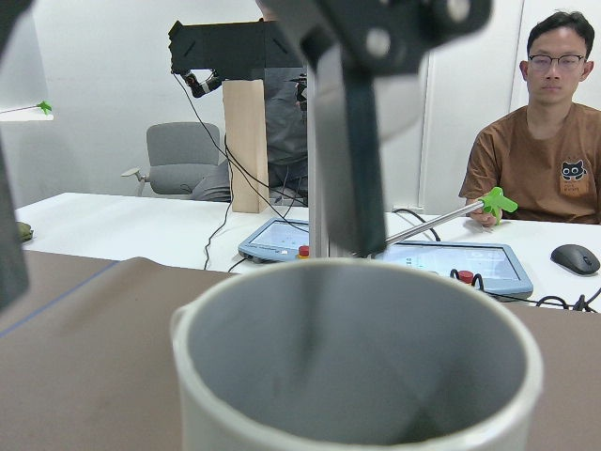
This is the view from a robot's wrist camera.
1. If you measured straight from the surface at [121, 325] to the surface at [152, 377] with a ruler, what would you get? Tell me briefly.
Taking depth into account, the surface at [121, 325] and the surface at [152, 377] are 0.129 m apart.
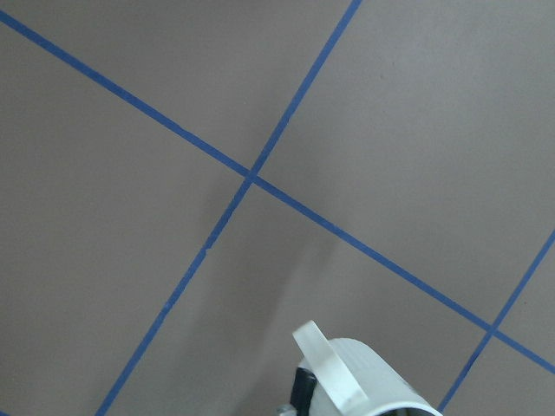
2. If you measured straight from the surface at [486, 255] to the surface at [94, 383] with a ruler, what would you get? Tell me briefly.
Taking depth into account, the surface at [486, 255] and the surface at [94, 383] are 0.526 m apart.
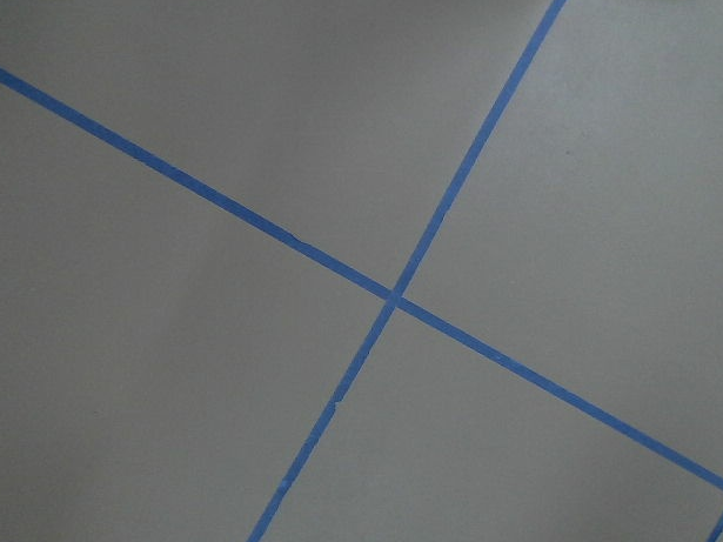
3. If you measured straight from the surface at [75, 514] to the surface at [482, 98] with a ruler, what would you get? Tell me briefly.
Taking depth into account, the surface at [75, 514] and the surface at [482, 98] are 0.488 m apart.
